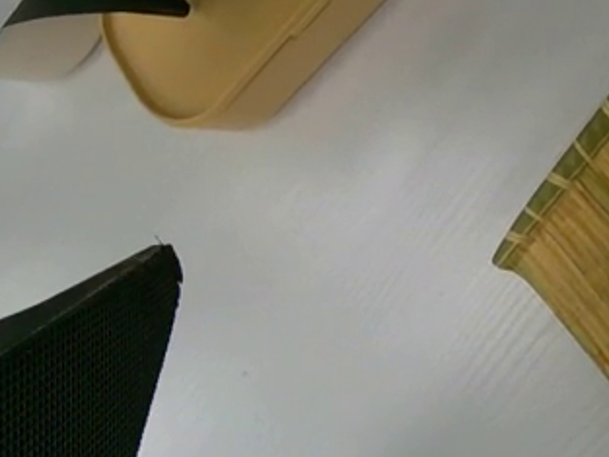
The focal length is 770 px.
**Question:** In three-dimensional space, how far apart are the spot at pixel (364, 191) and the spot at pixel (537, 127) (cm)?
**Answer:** 8.9 centimetres

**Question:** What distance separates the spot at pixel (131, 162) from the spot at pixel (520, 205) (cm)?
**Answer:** 22.7 centimetres

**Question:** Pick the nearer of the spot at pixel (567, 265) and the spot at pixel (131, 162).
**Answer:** the spot at pixel (567, 265)

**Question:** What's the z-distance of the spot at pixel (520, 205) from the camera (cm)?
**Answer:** 31.6 centimetres

